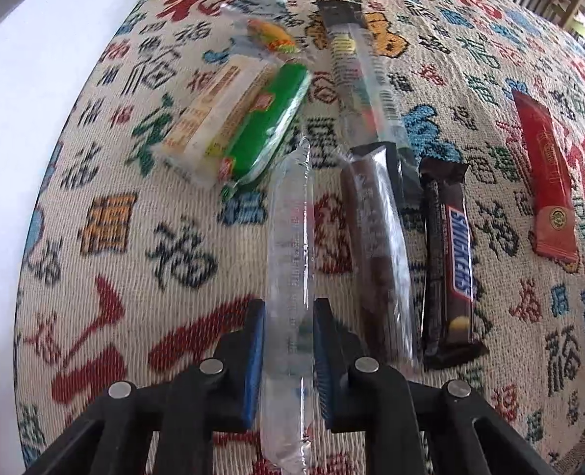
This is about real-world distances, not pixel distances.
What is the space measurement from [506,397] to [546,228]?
103 mm

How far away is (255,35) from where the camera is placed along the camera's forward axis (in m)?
0.178

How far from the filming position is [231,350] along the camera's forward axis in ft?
0.278

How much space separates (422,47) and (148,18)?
0.266m

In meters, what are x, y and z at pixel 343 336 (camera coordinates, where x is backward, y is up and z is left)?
(-0.092, -0.032, -0.016)

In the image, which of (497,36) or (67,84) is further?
(497,36)

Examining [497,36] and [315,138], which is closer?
[315,138]

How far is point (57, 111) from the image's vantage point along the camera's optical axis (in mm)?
150

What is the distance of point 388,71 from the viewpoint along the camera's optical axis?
0.643 feet

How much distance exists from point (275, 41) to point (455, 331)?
19.7 cm

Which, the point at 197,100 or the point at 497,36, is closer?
the point at 197,100

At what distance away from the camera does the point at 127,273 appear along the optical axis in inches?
5.13

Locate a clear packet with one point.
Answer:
(290, 267)

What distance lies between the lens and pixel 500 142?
0.176 metres

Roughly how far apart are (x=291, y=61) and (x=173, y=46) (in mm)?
110

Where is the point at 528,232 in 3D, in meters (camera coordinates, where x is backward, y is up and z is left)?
(-0.149, 0.003, -0.150)

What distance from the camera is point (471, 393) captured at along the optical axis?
6.1 cm

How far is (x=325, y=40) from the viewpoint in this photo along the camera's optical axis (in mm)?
206
